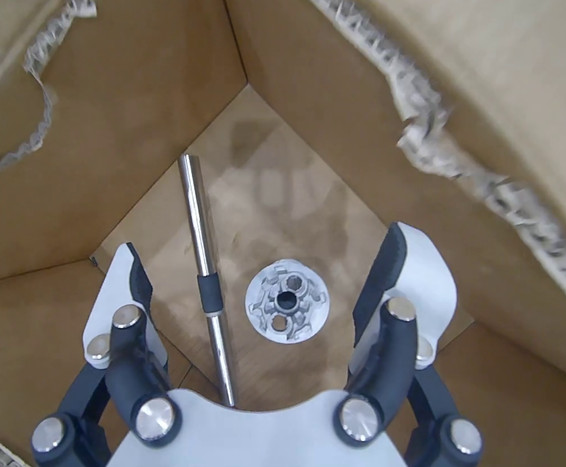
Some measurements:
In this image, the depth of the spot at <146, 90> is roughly 13.8 centimetres.
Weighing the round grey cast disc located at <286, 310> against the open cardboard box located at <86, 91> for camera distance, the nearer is the open cardboard box.
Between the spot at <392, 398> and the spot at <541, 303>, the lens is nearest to the spot at <392, 398>.
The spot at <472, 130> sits 8.5 centimetres from the camera.
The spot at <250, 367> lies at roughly 25.4 centimetres from the camera.
